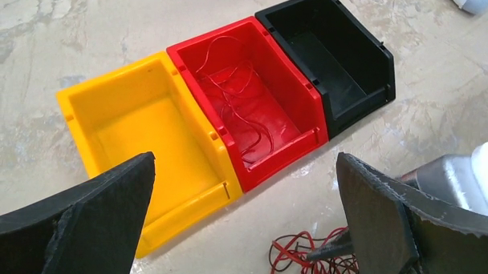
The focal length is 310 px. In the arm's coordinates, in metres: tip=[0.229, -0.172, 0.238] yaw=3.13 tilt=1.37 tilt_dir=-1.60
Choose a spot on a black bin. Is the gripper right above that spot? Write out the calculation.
Black bin: at (335, 52)
Going straight down, the gripper lands at: (232, 232)
Offset right in the picture ≈ 0.142 m
Offset up in the picture ≈ 0.254 m
Picture right, in the arm's axes = (cos(yaw), sin(yaw)) = (cos(3.13), sin(3.13)) = (-1.000, 0.012)
Picture up, in the arm's axes = (-sin(yaw), cos(yaw)) = (-0.012, -1.000)
Move = offset right * picture right + offset up * picture up = 0.142 * (-1.000, 0.012) + 0.254 * (-0.012, -1.000) = (-0.145, -0.252) m
Target = tip + move = (0.229, -0.172) + (-0.145, -0.252) = (0.084, -0.424) m
Length of the move = sqrt((-0.145)^2 + (-0.252)^2) = 0.291 m
Lined up (within 0.02 m)? 0.291 >= 0.02, so no
